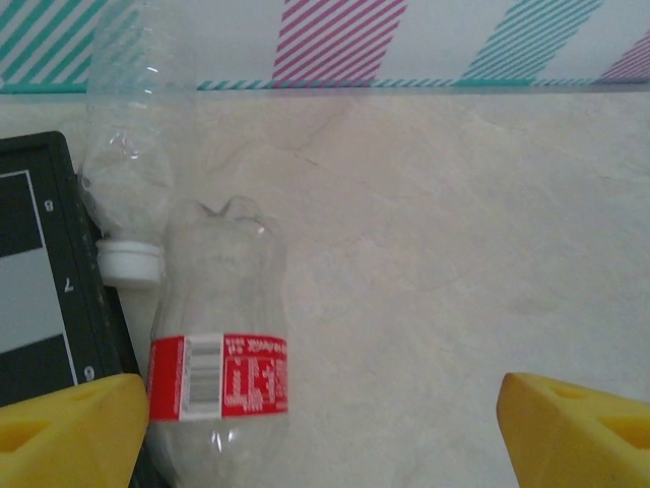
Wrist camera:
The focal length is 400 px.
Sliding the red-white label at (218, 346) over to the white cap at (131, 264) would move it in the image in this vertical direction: up.
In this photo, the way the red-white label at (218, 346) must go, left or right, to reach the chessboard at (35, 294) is left.
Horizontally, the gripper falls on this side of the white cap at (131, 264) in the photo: right
